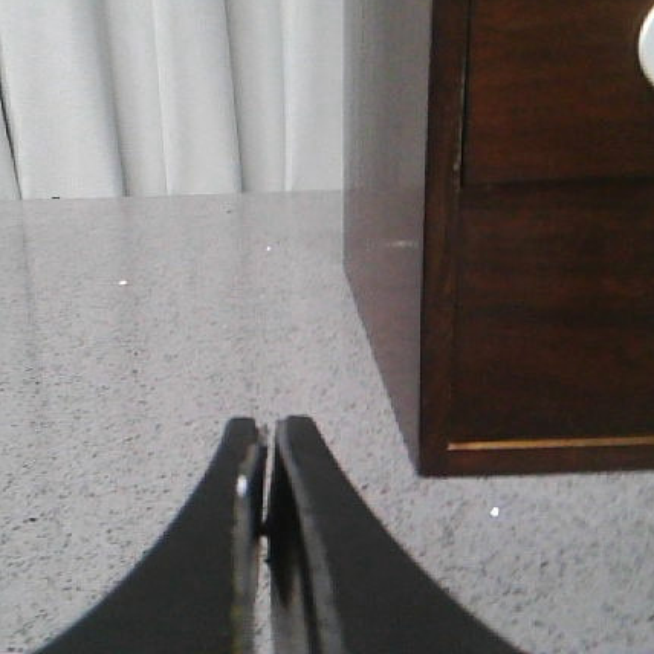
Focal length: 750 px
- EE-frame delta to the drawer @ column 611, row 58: right: 4.6 inches / up: 1.8 inches / forward: 6.3 inches
